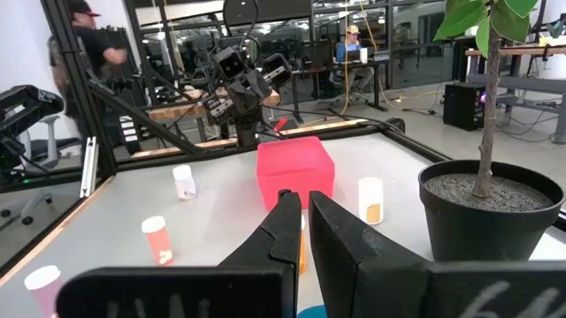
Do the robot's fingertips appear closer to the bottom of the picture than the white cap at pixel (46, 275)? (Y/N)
N.
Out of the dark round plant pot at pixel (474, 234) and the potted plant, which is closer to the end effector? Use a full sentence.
Relative to the fingertips, the closer of the dark round plant pot and the potted plant is the dark round plant pot.
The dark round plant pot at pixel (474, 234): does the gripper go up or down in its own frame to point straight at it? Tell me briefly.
It's down.
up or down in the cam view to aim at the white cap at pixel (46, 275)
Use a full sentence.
In the gripper's camera frame, the direction toward the white cap at pixel (46, 275) is down.
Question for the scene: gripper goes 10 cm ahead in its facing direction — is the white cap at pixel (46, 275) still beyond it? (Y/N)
Y
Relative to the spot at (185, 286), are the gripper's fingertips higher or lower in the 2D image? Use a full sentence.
The gripper's fingertips are higher in the 2D image.
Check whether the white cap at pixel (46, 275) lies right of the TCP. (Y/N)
N
